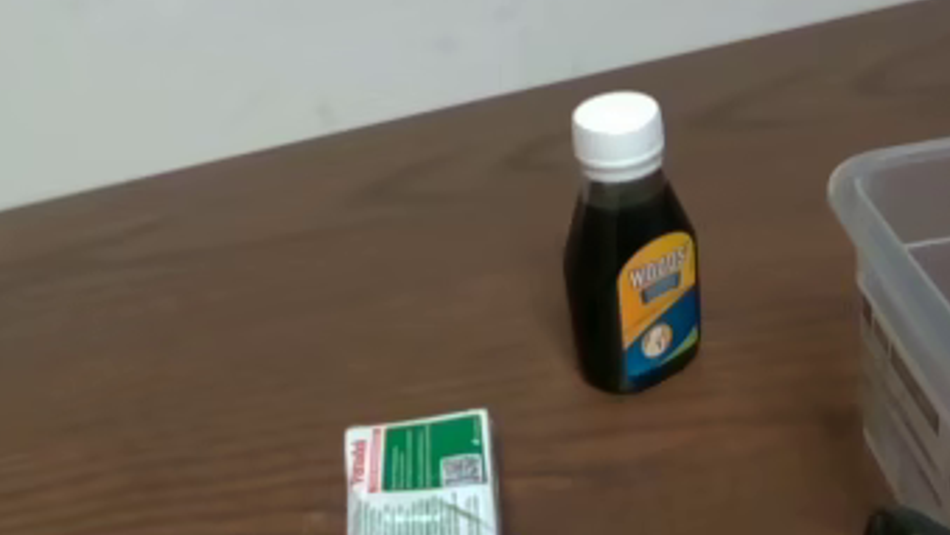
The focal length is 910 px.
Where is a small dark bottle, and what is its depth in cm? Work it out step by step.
Location: (631, 239)
Opposite edges: (566, 246), (694, 239)
Span in pixels = sqrt((694 - 566)^2 + (246 - 239)^2) = 128 px
True span ≈ 4.5 cm
Distance = focal length * true span / span in pixels = 910 * 4.5 / 128 = 32.0 cm
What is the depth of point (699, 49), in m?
0.607
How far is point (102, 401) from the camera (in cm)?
42.4
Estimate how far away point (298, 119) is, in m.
0.620
